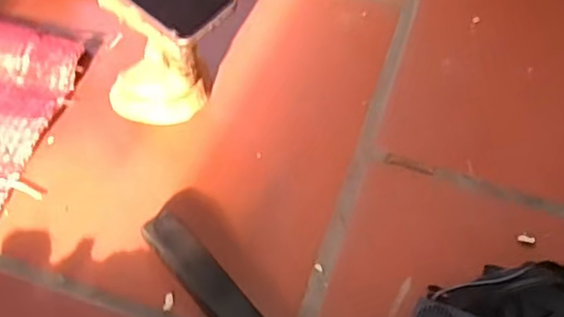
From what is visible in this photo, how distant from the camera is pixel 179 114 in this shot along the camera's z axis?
2.462ft

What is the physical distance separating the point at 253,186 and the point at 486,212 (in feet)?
0.85

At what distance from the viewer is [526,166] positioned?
2.603ft

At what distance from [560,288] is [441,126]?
269 millimetres

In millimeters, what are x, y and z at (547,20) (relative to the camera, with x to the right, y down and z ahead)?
(343, -176, 843)

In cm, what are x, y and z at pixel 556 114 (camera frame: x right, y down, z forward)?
(34.2, -5.4, 79.9)

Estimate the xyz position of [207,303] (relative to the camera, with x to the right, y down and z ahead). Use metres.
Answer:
(-0.074, 0.146, 0.632)

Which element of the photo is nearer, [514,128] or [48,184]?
[48,184]

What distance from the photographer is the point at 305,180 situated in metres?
0.72

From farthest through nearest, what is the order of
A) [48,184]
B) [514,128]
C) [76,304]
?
1. [514,128]
2. [48,184]
3. [76,304]

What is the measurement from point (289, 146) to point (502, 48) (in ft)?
1.03

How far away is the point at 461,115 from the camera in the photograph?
0.81 meters

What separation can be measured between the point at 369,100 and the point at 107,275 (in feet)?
1.20

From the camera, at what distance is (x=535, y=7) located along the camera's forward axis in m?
0.85

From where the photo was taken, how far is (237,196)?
2.306 ft

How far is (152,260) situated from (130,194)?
82mm

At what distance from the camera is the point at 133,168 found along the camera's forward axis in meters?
0.73

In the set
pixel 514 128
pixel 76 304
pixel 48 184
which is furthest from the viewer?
pixel 514 128

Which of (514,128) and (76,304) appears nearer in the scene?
(76,304)

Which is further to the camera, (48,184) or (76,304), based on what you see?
(48,184)

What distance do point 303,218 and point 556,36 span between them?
0.42 m

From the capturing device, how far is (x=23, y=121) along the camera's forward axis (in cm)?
73.2

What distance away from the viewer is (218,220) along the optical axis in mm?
680
